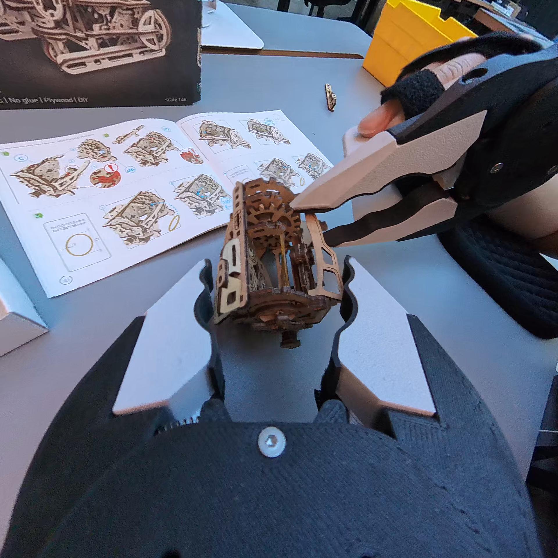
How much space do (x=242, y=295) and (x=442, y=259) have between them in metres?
0.275

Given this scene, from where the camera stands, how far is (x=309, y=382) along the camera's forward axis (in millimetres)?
167

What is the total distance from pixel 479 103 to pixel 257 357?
7.14 inches

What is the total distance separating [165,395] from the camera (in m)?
0.063

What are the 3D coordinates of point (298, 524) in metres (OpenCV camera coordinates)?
(0.003, 0.042, 0.040)

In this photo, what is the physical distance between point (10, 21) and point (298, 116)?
0.909 ft

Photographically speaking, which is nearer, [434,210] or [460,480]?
[460,480]

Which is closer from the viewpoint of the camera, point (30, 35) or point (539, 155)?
point (539, 155)

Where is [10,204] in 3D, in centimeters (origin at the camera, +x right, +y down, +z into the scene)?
(-18.6, -5.1, 16.2)

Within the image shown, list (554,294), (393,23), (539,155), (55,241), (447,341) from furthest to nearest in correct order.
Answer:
(393,23), (554,294), (447,341), (55,241), (539,155)

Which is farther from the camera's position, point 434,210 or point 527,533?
point 434,210

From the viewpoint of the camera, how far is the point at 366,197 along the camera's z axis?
181 mm

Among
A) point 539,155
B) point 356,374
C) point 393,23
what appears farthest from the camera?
point 393,23

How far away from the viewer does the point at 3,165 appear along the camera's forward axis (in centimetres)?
17.3

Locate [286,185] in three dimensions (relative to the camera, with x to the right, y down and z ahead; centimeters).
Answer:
(0.8, -9.9, 24.8)

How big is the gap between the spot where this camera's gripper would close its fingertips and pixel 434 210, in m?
0.108

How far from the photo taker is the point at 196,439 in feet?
0.166

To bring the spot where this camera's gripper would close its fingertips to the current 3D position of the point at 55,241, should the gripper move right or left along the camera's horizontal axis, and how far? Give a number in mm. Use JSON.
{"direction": "left", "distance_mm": 152}

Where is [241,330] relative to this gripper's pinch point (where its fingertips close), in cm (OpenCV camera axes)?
(-2.7, 5.2, 1.7)

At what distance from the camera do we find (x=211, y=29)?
0.367 metres

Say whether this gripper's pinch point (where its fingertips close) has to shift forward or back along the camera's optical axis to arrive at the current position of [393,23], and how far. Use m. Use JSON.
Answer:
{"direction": "forward", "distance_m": 0.274}

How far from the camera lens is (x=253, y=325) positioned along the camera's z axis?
13.1cm

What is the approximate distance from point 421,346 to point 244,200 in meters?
0.113

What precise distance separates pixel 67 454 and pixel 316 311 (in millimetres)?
100

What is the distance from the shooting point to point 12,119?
0.636 ft

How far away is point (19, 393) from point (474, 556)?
0.610ft

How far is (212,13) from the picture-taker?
394mm
